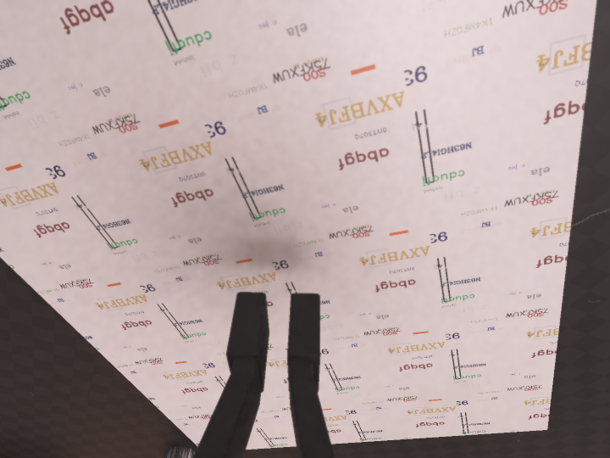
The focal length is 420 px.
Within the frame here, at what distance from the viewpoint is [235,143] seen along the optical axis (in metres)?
0.129

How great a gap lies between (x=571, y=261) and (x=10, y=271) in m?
0.219

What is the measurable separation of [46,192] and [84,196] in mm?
13

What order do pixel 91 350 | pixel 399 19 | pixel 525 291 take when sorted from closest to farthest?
pixel 399 19, pixel 525 291, pixel 91 350

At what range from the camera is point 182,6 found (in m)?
0.105

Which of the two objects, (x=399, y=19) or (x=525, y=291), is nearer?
(x=399, y=19)

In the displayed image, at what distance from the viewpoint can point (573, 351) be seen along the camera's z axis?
185 mm

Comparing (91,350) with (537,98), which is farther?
(91,350)

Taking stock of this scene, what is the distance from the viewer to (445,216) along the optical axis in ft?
0.464

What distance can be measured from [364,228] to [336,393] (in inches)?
4.44

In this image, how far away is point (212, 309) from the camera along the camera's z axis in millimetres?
182

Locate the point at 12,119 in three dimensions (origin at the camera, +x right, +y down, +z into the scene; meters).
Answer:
(-0.089, -0.033, 0.128)

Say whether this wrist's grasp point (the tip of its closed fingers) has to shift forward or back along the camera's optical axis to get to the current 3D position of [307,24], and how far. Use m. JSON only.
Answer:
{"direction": "back", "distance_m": 0.034}

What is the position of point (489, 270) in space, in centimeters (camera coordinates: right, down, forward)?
(6.8, 1.6, 15.6)

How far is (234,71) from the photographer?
0.375 feet

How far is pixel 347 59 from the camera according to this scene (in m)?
0.110

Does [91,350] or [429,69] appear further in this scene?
[91,350]

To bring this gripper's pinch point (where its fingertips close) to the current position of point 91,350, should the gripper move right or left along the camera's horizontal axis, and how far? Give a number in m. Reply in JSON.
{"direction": "left", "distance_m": 0.098}

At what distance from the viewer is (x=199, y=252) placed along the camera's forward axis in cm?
16.0

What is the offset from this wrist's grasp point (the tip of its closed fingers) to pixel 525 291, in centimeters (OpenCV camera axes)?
(9.3, -0.4, 2.2)

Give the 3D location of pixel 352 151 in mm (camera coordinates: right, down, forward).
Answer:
(14, -23, 128)

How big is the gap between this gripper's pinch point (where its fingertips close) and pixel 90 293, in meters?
0.093

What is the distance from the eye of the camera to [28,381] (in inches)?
9.22

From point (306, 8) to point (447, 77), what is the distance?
4.1 cm

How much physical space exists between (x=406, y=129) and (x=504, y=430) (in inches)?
7.79

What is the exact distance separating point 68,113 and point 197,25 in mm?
50

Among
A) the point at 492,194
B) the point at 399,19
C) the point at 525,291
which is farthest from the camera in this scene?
the point at 525,291
